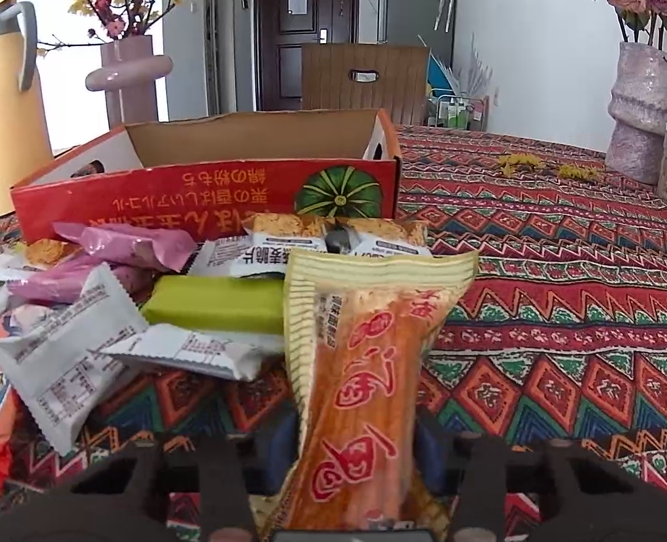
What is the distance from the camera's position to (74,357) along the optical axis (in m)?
0.161

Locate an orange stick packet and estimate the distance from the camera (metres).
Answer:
(370,373), 0.135 metres

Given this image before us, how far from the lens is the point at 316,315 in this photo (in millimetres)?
168

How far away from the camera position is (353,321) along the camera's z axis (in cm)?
16.2

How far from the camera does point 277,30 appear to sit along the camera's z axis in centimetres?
423.9

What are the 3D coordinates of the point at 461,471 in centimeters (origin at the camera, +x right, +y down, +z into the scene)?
(2.9, 4.5, 8.3)

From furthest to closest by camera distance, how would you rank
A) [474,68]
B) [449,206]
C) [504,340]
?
1. [474,68]
2. [449,206]
3. [504,340]

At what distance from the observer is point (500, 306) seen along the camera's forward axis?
0.797 ft

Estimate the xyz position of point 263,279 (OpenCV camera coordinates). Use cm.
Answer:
(-3.7, 0.4, 22.0)

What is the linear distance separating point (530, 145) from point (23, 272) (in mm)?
769

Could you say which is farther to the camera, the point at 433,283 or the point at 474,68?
the point at 474,68

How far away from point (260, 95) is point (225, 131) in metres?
4.604

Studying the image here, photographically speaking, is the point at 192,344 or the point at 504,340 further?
the point at 504,340

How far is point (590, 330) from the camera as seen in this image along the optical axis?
0.219m

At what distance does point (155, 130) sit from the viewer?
1.527ft

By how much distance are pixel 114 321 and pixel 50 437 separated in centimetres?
6.5

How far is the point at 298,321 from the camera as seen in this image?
0.167 metres

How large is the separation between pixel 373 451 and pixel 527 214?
1.123ft
